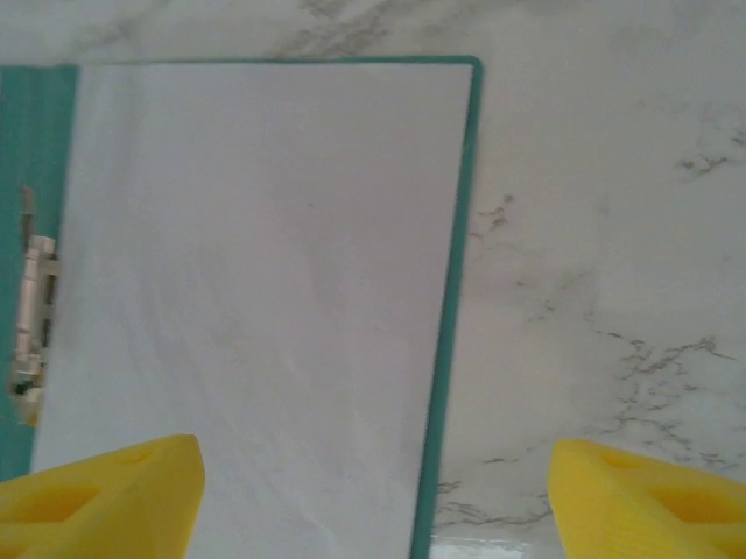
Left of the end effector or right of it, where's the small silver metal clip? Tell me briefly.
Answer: Hmm, left.
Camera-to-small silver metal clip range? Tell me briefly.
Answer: The depth is 0.256 m.
